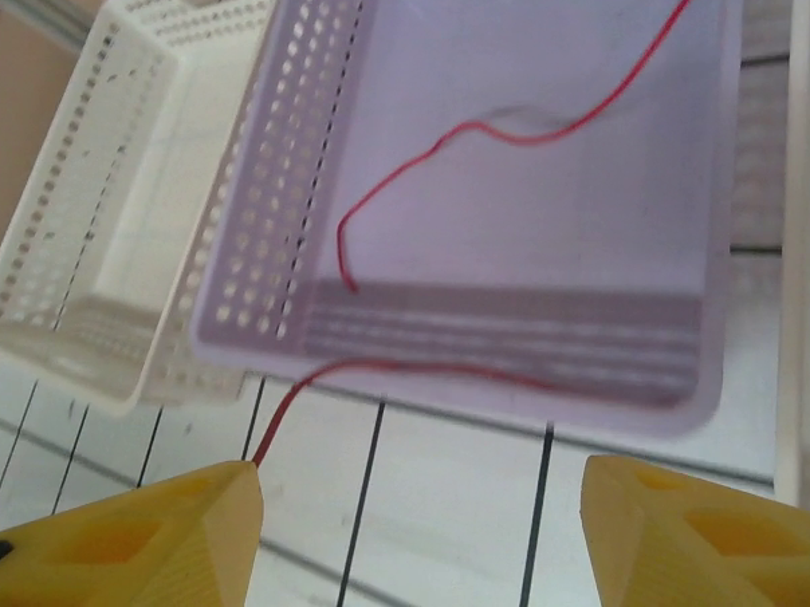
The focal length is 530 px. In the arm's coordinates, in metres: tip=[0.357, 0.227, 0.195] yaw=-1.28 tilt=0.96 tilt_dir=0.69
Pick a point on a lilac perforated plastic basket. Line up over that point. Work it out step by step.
Lilac perforated plastic basket: at (565, 264)
Spot straight below the gripper: (615, 497)
Error right in the image ≈ -0.006 m
Error up in the image ≈ 0.115 m
Image right, in the arm's axes = (cos(yaw), sin(yaw)) = (cos(-1.28), sin(-1.28)) = (0.287, -0.958)
Image up, in the arm's axes = (-sin(yaw), cos(yaw)) = (0.958, 0.287)
Move = error right × image right + error up × image up = -0.006 × (0.287, -0.958) + 0.115 × (0.958, 0.287) = (0.108, 0.039) m
New position = tip + move = (0.357, 0.227) + (0.108, 0.039) = (0.465, 0.266) m
Length of the move = √(0.108² + 0.039²) = 0.115 m
Lined up already (within 0.02 m)? 0.115 ≥ 0.02, so no
